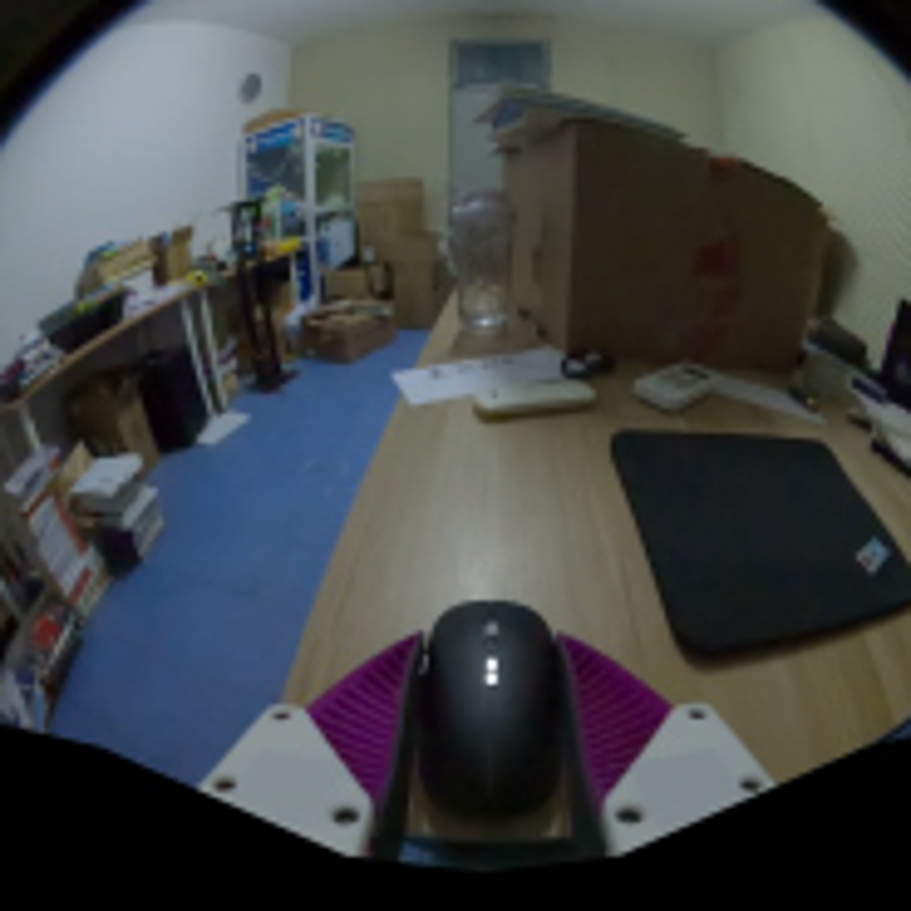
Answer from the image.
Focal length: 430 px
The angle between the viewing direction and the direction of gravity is 57°.
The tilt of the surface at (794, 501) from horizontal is 2°.
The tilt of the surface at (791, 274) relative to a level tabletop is 89°.
